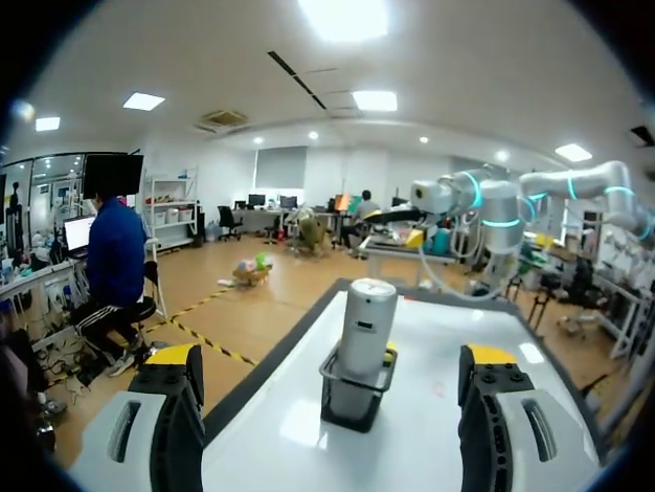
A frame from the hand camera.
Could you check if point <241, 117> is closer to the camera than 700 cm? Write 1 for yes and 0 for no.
1
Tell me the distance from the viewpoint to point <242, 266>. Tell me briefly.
The camera's distance to point <242, 266> comes out to 248 cm.
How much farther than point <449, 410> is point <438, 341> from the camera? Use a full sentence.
The camera's distance to point <438, 341> is greater than its distance to point <449, 410> by 19 cm.
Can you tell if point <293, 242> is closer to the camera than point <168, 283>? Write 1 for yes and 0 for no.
0
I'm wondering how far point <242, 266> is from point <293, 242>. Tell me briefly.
The straight-line distance between point <293, 242> and point <242, 266> is 186 cm.
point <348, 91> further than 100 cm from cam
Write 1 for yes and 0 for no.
1
